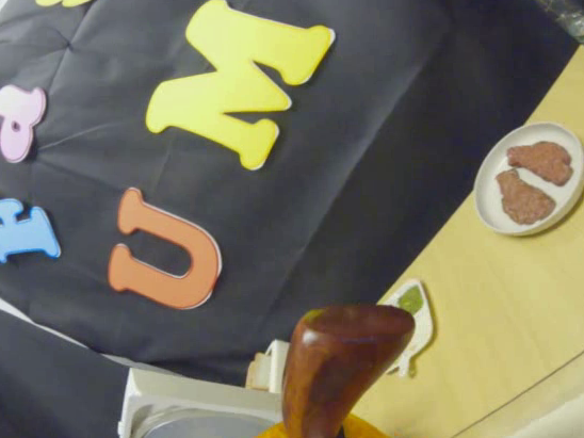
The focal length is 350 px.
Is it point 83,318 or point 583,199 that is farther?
point 83,318

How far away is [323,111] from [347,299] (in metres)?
0.48

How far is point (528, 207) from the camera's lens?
0.40m

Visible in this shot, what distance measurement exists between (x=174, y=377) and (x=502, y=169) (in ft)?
1.89

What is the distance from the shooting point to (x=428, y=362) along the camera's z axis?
1.517ft

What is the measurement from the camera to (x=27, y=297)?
29.39 inches

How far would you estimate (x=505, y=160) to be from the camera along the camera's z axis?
0.49m

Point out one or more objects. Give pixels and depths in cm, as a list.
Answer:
- spoon bowl (335, 370): 7.9 cm

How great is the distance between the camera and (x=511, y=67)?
520 millimetres

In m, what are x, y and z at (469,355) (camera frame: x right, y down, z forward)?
(0.247, 0.205, 0.394)

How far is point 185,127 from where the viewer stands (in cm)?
68.6

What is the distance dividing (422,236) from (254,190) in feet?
1.22

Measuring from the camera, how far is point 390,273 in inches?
28.86

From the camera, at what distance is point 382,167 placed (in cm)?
65.6

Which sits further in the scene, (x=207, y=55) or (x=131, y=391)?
(x=207, y=55)

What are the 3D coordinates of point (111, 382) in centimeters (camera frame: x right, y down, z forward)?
(-52.4, 48.8, 76.6)

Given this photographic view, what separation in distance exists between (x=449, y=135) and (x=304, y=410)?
652 millimetres

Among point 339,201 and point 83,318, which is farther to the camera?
point 83,318
